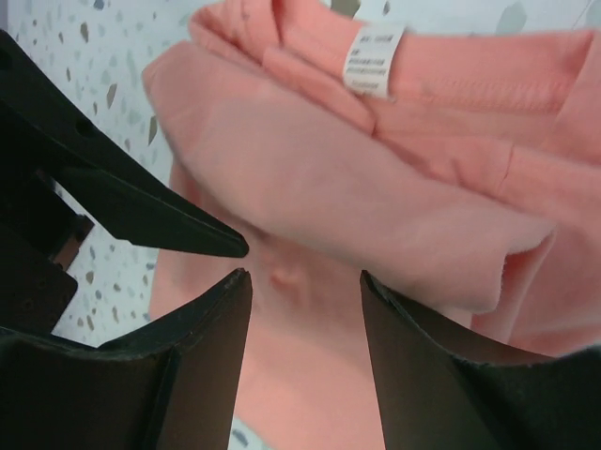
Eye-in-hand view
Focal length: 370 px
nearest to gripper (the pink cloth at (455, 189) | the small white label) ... the pink cloth
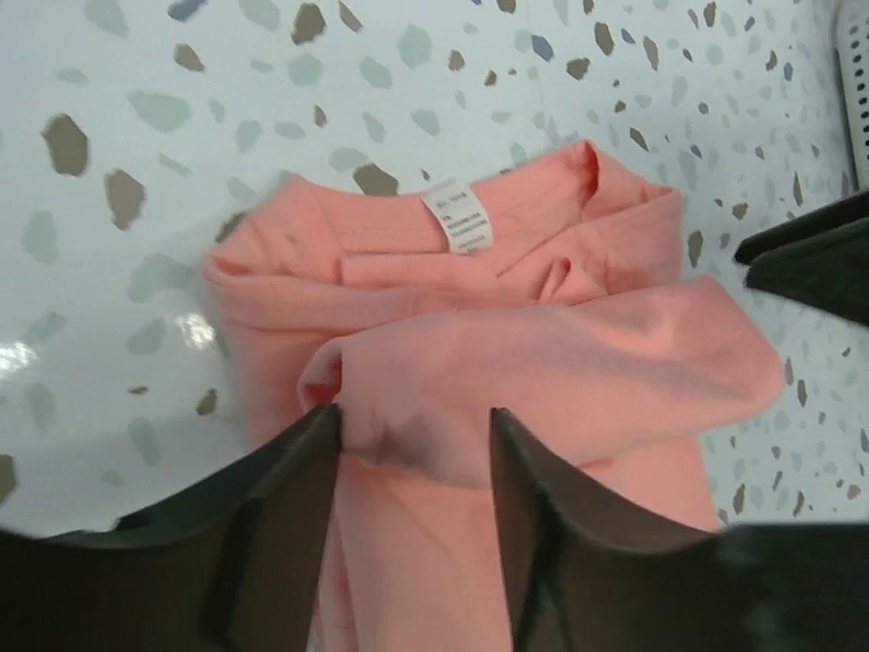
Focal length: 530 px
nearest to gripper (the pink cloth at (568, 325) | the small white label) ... the pink cloth
